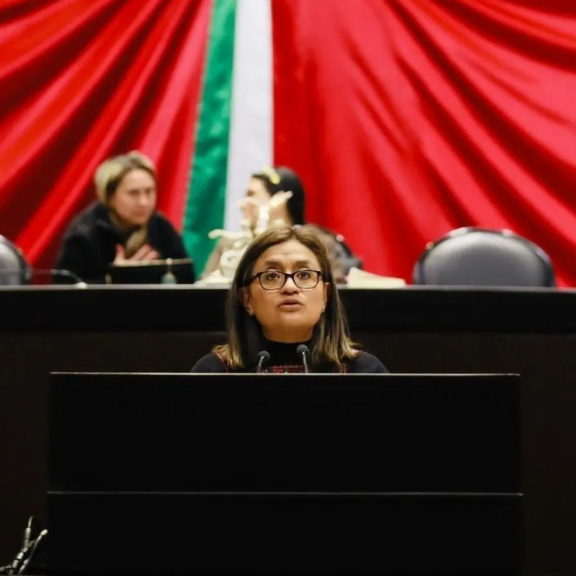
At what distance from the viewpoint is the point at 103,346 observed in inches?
190

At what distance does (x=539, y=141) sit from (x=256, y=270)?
198 inches

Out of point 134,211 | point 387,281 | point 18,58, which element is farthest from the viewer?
point 18,58

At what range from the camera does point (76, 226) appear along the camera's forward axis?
739cm

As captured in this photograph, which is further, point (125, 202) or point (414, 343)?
point (125, 202)

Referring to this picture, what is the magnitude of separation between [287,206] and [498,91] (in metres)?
1.82

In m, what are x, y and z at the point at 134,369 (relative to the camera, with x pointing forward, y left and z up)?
(4.79, 0.31, -0.17)

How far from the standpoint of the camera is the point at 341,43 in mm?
9218

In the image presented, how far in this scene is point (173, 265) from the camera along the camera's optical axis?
6.48 meters

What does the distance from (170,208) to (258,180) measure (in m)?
1.57

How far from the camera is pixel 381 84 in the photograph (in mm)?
9125

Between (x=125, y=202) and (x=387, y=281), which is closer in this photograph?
(x=387, y=281)

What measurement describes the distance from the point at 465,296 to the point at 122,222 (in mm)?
2672

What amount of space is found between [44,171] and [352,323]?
4.34 meters

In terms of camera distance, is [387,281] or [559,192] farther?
[559,192]

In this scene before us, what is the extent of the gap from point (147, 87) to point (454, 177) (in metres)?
1.23

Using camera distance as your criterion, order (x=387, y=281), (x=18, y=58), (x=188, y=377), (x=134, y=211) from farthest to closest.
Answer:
(x=18, y=58) → (x=134, y=211) → (x=387, y=281) → (x=188, y=377)

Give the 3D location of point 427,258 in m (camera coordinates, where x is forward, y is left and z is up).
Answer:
(6.73, -0.40, 0.09)

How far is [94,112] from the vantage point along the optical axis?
29.8 ft

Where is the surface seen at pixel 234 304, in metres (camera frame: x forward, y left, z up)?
(4.20, 0.10, -0.03)

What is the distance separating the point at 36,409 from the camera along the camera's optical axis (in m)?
4.75

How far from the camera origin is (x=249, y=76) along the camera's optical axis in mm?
9265

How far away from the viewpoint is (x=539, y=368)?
4809mm
